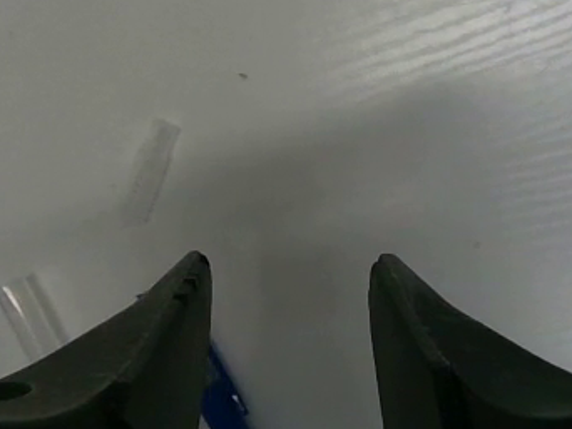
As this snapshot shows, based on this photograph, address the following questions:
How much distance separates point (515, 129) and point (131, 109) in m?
0.12

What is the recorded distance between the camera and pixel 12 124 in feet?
0.70

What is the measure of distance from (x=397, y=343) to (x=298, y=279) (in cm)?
9.7

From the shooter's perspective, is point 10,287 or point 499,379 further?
point 10,287

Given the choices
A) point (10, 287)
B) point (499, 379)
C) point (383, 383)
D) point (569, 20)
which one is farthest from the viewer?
point (10, 287)

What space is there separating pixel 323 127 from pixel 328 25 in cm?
3.0

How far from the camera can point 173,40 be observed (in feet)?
0.65

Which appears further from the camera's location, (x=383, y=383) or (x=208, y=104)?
(x=208, y=104)

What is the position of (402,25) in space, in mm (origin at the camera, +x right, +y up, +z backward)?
(33, 54, -184)

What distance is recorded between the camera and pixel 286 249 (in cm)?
20.2

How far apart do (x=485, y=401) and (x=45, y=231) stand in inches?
7.13

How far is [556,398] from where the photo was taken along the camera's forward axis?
6.9 cm

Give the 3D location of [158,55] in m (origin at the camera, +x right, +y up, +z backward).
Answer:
(-0.039, 0.049, -0.200)

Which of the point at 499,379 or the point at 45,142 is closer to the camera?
the point at 499,379

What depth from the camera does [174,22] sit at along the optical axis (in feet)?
0.65

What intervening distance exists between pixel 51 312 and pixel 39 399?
0.16m

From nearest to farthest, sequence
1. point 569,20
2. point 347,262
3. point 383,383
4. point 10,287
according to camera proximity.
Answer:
point 383,383, point 569,20, point 347,262, point 10,287

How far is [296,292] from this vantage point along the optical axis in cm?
20.3

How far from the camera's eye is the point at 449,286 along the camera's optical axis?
19.3 centimetres

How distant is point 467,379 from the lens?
7.8cm

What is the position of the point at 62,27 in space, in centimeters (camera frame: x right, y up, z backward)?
(-7.1, 5.9, -20.5)

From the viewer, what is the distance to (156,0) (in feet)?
0.65

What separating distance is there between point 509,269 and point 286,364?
73mm
